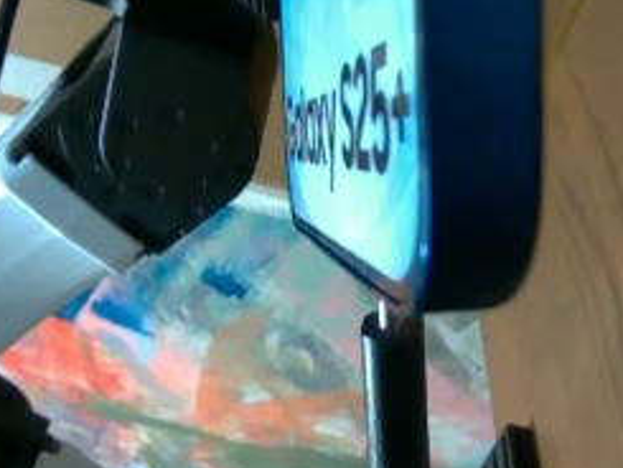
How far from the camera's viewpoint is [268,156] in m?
0.95

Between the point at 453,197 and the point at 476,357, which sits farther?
the point at 476,357

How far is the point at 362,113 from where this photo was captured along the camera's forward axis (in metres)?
0.06

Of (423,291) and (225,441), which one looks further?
(225,441)

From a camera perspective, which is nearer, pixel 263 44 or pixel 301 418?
pixel 263 44

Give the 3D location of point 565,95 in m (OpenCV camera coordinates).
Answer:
(0.244, -0.132, 0.778)

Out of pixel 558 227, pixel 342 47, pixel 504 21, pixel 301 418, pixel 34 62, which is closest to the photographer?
pixel 504 21

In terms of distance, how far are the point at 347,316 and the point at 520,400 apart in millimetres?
402

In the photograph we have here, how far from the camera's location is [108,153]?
24.3 cm

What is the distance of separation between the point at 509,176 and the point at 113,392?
1.20 m

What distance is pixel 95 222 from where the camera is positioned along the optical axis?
266 millimetres

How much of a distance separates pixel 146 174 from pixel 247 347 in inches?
35.07

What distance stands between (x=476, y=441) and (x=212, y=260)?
16.77 inches

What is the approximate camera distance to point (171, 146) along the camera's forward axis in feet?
0.80

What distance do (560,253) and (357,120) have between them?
0.66 m

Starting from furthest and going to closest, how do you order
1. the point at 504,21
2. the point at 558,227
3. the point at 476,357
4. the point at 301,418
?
the point at 301,418 → the point at 476,357 → the point at 558,227 → the point at 504,21

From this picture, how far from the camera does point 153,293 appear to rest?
1.08m

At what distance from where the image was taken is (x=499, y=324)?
2.603 ft

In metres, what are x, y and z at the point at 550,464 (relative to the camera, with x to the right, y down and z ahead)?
(0.182, 0.174, 0.603)

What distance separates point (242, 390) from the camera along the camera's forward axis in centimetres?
117.0

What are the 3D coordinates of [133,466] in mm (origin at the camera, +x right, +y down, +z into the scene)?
(-272, 360, 1283)

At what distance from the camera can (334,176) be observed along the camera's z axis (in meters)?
0.08

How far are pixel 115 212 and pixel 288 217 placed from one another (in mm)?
733
